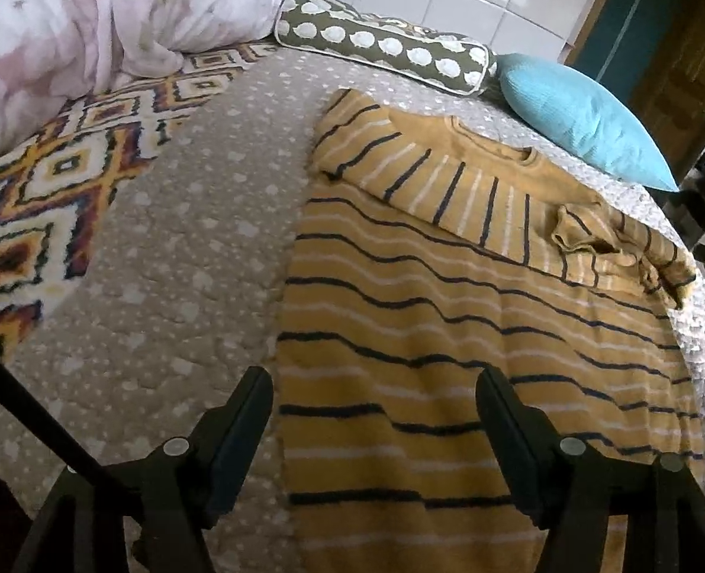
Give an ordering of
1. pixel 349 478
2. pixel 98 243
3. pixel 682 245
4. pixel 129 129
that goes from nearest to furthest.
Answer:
pixel 349 478
pixel 98 243
pixel 129 129
pixel 682 245

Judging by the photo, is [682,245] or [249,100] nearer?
[249,100]

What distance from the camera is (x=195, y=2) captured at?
1.141 feet

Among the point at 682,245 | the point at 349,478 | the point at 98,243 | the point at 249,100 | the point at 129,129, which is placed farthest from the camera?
the point at 682,245

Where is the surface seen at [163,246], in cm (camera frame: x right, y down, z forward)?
(-12.6, -2.6, 21.8)

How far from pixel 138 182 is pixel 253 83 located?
25.4 cm

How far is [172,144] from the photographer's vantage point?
294 mm

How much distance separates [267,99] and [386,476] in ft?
1.36

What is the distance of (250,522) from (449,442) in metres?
0.10

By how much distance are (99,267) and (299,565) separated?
0.20m

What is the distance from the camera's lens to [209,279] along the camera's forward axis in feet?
0.69

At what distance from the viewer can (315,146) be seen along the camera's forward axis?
31.3 centimetres

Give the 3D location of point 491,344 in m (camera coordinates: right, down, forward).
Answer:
(0.086, 0.037, 0.215)

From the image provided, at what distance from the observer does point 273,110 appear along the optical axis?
14.84 inches

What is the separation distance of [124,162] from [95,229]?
0.290 feet

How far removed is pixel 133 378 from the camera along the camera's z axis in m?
0.15

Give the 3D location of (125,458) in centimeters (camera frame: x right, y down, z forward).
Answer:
(-10.2, 7.7, 12.7)

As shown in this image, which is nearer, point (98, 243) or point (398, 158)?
point (98, 243)

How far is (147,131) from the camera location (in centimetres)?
30.4

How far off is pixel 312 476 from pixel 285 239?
16.1 centimetres

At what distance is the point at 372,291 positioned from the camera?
229 mm

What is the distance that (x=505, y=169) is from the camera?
0.39 m

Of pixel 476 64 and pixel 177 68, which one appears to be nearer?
pixel 177 68
